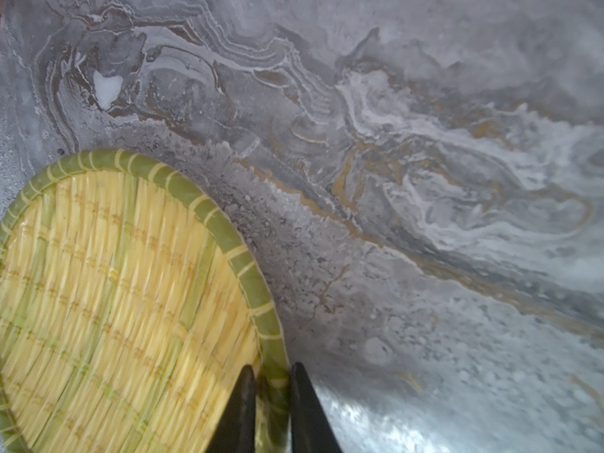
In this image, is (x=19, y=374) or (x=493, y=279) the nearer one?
(x=493, y=279)

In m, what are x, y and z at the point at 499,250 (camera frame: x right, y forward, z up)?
(0.067, 0.095, -0.008)

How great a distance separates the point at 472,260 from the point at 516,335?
2.7 centimetres

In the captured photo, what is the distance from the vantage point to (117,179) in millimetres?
110

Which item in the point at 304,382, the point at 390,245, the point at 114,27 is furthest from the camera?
the point at 114,27

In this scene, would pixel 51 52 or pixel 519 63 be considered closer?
pixel 519 63

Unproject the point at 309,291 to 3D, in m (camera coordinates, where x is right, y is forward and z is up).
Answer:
(0.003, 0.108, -0.026)

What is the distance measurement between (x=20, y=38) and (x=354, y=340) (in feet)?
0.824

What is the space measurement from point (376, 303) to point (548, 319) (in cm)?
5.3

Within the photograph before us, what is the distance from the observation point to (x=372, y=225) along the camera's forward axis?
0.103 meters

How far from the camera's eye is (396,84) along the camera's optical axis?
0.101m

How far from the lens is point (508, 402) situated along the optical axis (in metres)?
0.095

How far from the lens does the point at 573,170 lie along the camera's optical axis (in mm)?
91

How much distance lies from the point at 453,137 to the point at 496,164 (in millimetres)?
16

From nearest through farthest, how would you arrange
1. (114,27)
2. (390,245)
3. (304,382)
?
1. (304,382)
2. (390,245)
3. (114,27)

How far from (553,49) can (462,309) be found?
83mm

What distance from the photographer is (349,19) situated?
4.08 inches

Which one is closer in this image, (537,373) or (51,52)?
(537,373)

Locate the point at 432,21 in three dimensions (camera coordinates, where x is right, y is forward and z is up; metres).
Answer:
(0.045, 0.098, 0.068)

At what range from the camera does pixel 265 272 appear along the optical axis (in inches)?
4.41

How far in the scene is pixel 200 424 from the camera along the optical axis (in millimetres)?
105

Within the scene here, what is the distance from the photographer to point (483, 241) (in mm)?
96

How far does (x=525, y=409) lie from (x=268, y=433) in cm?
8.8
